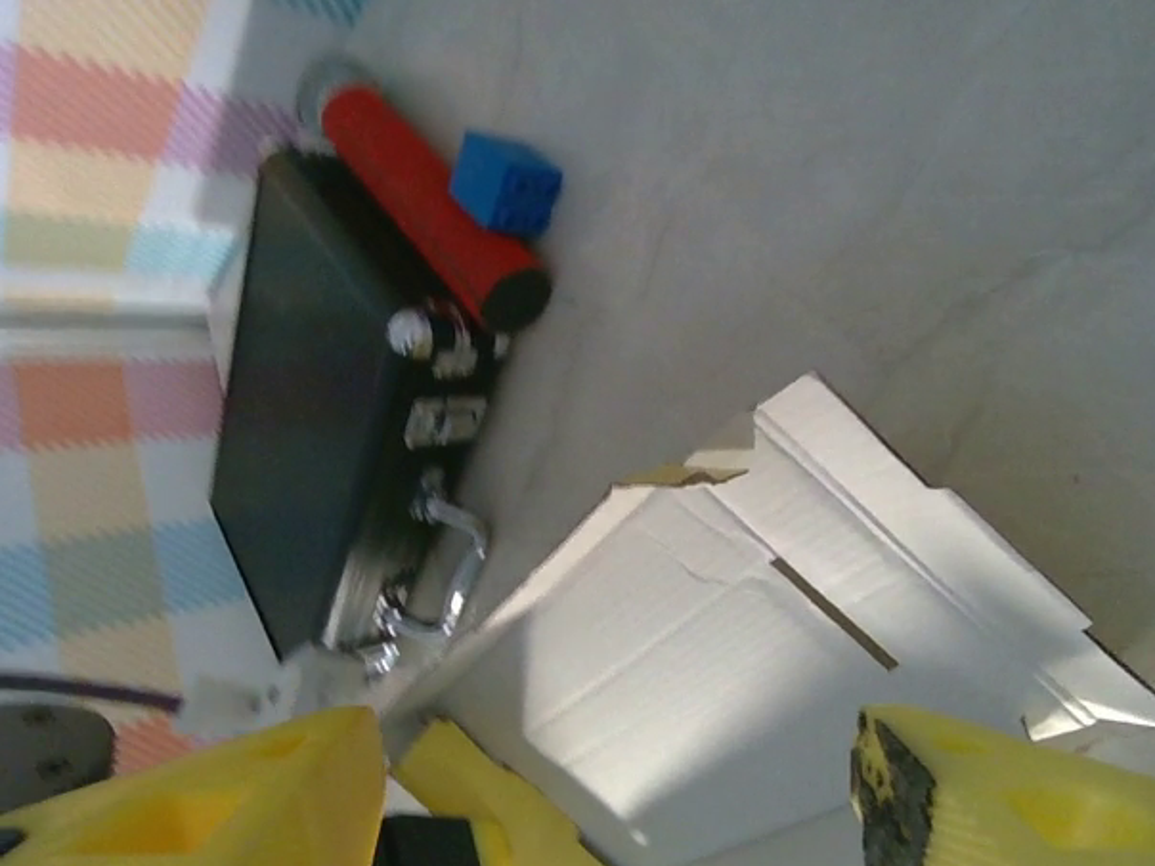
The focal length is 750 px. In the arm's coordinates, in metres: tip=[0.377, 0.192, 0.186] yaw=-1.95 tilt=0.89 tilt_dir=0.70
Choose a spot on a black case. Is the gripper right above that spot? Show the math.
Black case: pixel (316, 478)
Spot straight below the gripper: (1008, 574)
Offset right in the image: about -0.353 m
Offset up in the image: about -0.001 m
Image right, in the arm's axes = (cos(yaw), sin(yaw)) = (cos(-1.95), sin(-1.95)) = (-0.370, -0.929)
Image up, in the arm's axes = (-sin(yaw), cos(yaw)) = (0.929, -0.370)
Move = offset right * image right + offset up * image up = -0.353 * (-0.370, -0.929) + (-0.001) * (0.929, -0.370) = (0.130, 0.328) m
New position = tip + move = (0.377, 0.192) + (0.130, 0.328) = (0.507, 0.520) m
Distance to move = sqrt(0.130^2 + 0.328^2) = 0.353 m
Lined up (within 0.02 m)? 0.353 >= 0.02, so no
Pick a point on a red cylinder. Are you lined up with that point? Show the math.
Red cylinder: pixel (500, 281)
Spot straight below the gripper: (1008, 574)
Offset right in the image: about -0.215 m
Offset up in the image: about 0.094 m
Image right, in the arm's axes = (cos(yaw), sin(yaw)) = (cos(-1.95), sin(-1.95)) = (-0.370, -0.929)
Image up, in the arm's axes = (-sin(yaw), cos(yaw)) = (0.929, -0.370)
Move = offset right * image right + offset up * image up = -0.215 * (-0.370, -0.929) + 0.094 * (0.929, -0.370) = (0.167, 0.165) m
New position = tip + move = (0.377, 0.192) + (0.167, 0.165) = (0.544, 0.357) m
Distance to move = sqrt(0.167^2 + 0.165^2) = 0.235 m
Lined up (within 0.02 m)? 0.235 >= 0.02, so no
